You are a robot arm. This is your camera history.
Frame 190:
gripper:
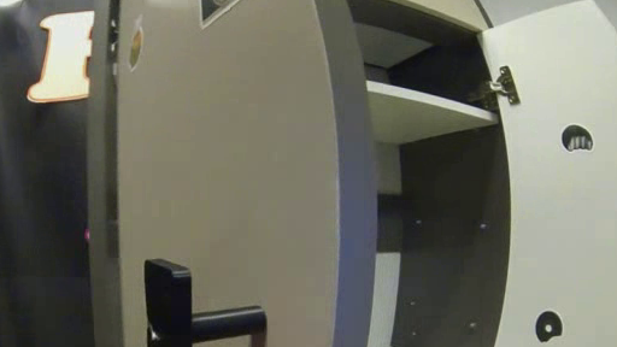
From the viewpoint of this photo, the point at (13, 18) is 71.3 centimetres away.
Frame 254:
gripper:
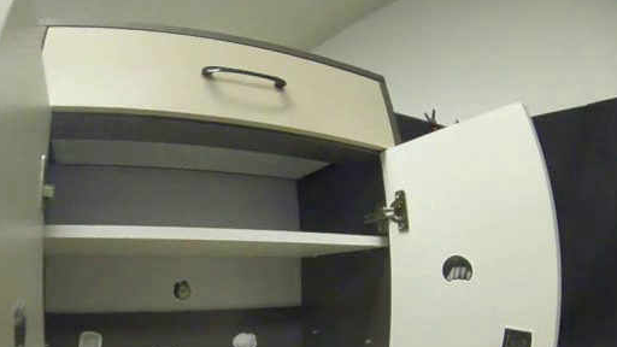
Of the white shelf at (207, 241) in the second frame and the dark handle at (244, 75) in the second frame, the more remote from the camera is the dark handle.
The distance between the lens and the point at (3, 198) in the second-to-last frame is 62.4 centimetres.
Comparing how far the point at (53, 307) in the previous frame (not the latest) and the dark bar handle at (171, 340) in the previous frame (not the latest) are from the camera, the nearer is the dark bar handle at (171, 340) in the previous frame (not the latest).
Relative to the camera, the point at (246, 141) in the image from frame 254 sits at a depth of 52.1 centimetres.
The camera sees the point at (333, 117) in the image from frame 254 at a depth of 55.0 centimetres.
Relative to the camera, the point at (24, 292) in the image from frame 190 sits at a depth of 60.1 centimetres.
